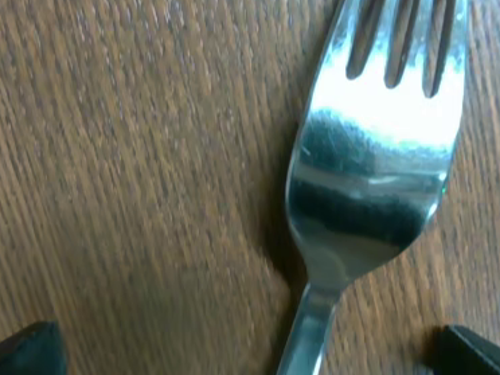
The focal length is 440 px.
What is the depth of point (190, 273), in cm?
9.9
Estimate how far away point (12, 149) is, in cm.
9.7
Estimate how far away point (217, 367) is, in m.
0.10
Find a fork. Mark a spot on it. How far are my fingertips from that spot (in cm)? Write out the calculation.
Where the fingertips would meet: pixel (243, 345), depth: about 9.5 cm
Fork: pixel (378, 131), depth: about 7.6 cm
Ahead = object depth - fingertip depth = 7.6 - 9.5 = -1.9 cm
Right of the fingertips: about 2.3 cm
Down from the fingertips: about -4.4 cm
Straight-line distance = sqrt(ahead^2 + right^2 + down^2) = sqrt((-1.9)^2 + 2.3^2 + (-4.4)^2) = 5.3 cm
